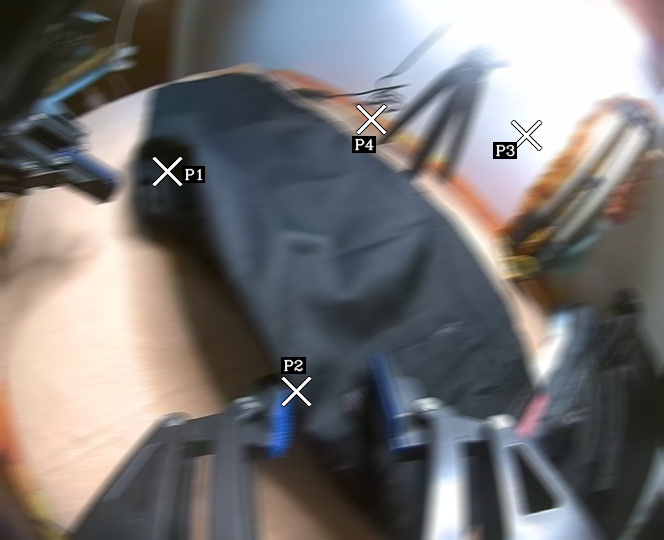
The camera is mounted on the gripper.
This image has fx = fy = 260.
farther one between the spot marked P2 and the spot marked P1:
spot marked P1
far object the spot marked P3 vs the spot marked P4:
spot marked P4
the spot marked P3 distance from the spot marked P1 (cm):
40
